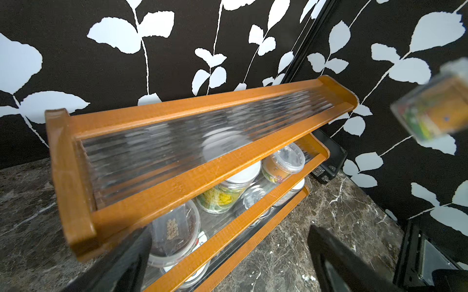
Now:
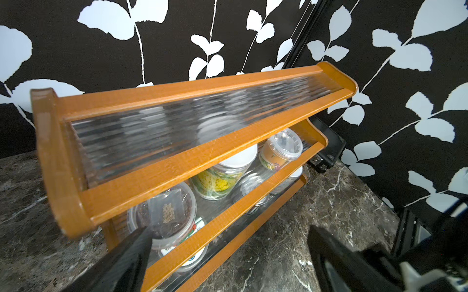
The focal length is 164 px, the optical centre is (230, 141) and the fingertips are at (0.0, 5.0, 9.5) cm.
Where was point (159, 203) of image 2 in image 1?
[163, 219]
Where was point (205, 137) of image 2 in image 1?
[211, 154]
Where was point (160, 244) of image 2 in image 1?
[164, 261]
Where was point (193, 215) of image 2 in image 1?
[197, 231]
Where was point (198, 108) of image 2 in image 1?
[203, 124]
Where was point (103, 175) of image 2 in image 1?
[110, 195]
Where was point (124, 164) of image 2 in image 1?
[132, 183]
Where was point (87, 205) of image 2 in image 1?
[97, 227]
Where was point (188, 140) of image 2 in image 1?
[193, 157]
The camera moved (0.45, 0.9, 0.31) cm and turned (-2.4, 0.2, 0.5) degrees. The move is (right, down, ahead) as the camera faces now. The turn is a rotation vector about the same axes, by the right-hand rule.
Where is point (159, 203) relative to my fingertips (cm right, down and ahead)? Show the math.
Same point in image 1: (163, 219)
Lens distortion: small
Without the rotation = (163, 219) rotated by (2.4, -0.2, -0.5) degrees = (164, 211)
Disparity in y = 211 - 203 = 8 px, too small to triangulate
Depth ≈ 18.2 cm
Right of the camera ≈ -7.9 cm
Down from the camera ≈ 6.4 cm
Offset = (right, down, depth) - fingertips = (-7.9, 6.4, 18.2) - (0.0, 5.0, 9.5) = (-7.9, 1.4, 8.7) cm
Between the fingers? no
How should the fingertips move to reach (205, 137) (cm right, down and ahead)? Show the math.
Same point in image 1: (211, 154)
Lens distortion: small, but non-square pixels can throw off triangulation
Depth ≈ 16.1 cm
Right of the camera = (x - centre x) · depth / focal length = (205 - 230) · 16.1 / 164 = -2.5 cm
Down from the camera = (y - centre y) · depth / focal length = (137 - 141) · 16.1 / 164 = -0.4 cm
Offset = (right, down, depth) - fingertips = (-2.5, -0.4, 16.1) - (0.0, 5.0, 9.5) = (-2.5, -5.4, 6.6) cm
Between the fingers? no
